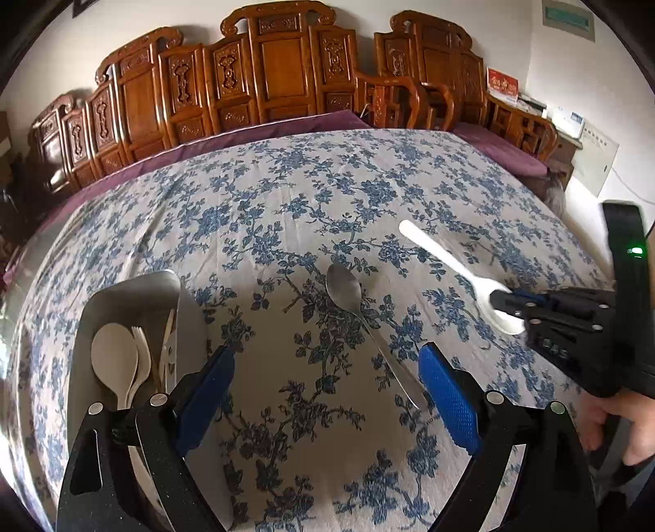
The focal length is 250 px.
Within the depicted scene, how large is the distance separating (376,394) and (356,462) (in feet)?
0.174

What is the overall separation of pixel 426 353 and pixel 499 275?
19.7 centimetres

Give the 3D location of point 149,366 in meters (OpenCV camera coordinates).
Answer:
(-0.147, 0.073, 0.160)

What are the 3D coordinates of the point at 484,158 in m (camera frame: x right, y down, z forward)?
(0.365, -0.281, 0.454)

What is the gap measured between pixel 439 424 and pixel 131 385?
0.245 m

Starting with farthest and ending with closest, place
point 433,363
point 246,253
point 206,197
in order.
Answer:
point 206,197
point 246,253
point 433,363

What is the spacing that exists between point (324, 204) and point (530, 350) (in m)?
0.291

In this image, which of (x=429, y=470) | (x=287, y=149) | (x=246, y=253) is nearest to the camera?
(x=429, y=470)

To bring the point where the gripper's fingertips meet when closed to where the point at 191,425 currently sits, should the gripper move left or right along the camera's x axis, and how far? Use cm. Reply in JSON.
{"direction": "left", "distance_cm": 4.6}

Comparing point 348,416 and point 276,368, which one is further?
point 276,368

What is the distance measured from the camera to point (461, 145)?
1.619 feet

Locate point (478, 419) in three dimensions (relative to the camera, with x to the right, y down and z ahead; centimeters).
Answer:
(4.9, 4.6, 6.1)

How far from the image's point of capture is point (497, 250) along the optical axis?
259 millimetres

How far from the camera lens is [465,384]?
0.259 ft

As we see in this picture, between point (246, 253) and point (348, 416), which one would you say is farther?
point (246, 253)

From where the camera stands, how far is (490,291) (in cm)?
20.0

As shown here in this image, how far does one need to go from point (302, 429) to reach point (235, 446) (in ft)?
0.170

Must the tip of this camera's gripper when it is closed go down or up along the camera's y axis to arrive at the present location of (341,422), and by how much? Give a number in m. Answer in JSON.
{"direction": "down", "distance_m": 0.066}

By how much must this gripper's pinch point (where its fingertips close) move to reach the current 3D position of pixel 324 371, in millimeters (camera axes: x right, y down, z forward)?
(-2, 35, 50)

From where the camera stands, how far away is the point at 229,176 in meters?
0.379

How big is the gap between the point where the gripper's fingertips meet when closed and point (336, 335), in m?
0.070

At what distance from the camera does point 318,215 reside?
0.298 m

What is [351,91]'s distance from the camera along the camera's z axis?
36.66 inches

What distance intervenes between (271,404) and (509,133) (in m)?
1.514

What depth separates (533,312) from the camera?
142 millimetres

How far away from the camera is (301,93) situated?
0.904 meters
